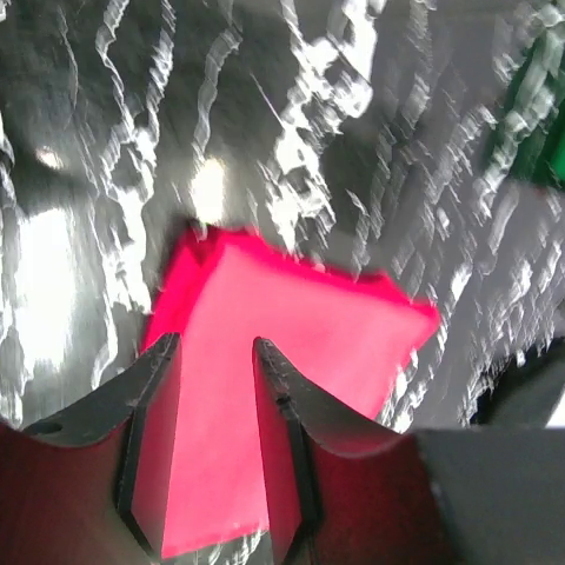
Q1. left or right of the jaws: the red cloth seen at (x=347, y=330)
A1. Right for the red cloth seen at (x=347, y=330).

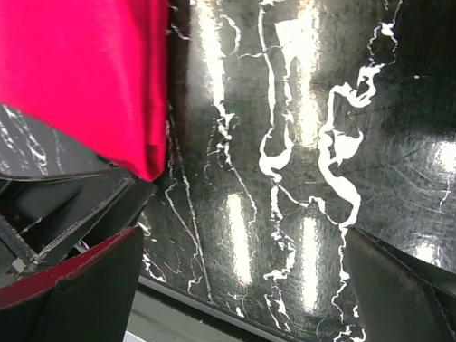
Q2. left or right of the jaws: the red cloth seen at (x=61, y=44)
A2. Left for the red cloth seen at (x=61, y=44).

